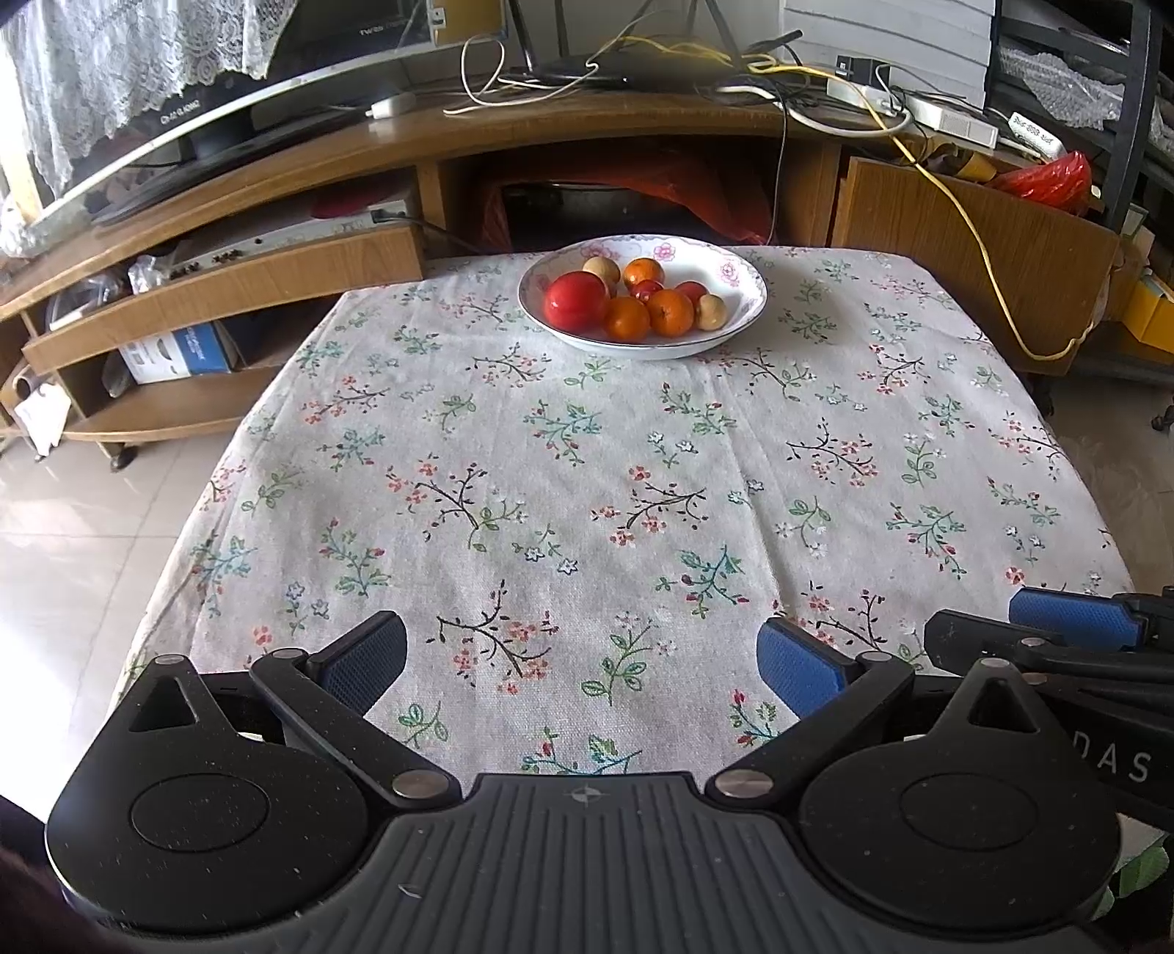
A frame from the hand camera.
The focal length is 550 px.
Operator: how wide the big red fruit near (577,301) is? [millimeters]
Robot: Just about 39 millimeters.
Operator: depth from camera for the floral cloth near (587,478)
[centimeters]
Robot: Roughly 30.4 centimeters.
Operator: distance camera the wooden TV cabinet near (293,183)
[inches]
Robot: It's about 15.3 inches away.
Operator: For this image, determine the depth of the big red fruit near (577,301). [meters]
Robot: About 0.335 meters from the camera.
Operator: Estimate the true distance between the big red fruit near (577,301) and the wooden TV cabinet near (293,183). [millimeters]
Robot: Close to 312 millimeters.
